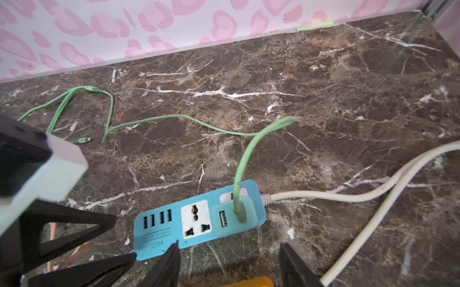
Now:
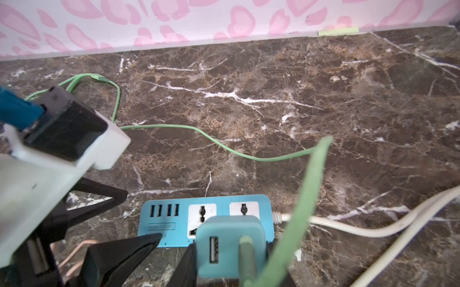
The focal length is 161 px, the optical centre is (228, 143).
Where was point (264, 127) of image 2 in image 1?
[250, 118]
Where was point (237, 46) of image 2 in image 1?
[221, 48]
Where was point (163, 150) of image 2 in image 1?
[156, 149]
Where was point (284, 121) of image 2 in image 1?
[269, 111]
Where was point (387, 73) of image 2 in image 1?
[361, 57]
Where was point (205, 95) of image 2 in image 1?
[193, 95]
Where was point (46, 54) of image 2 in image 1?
[41, 73]
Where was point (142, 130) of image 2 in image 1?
[136, 133]
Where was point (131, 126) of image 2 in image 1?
[125, 131]
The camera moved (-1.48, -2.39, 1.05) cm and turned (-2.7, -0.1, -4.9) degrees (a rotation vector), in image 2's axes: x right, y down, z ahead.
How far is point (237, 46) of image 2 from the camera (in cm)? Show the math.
Same point in image 1: (221, 48)
Lens distortion: small, but non-square pixels can throw off triangulation
Depth by eye ≈ 32.4 cm
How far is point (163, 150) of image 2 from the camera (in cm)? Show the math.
Same point in image 1: (156, 149)
Lens distortion: small
With the camera's turn undone = (156, 149) rotated by (2.7, 0.1, 4.9) degrees = (156, 135)
Parallax in y = 135 − 150 = -15 px
Pixels from centre = 135 − 143 = -8 px
Depth = (focal length × move down − pixels from centre × move ahead) ÷ parallax = (161 × (-2.39) − (-8) × 1.05) ÷ (-15) = (-384.79 − (-8.4)) ÷ (-15) = -376.39 ÷ (-15) = 25.1 cm
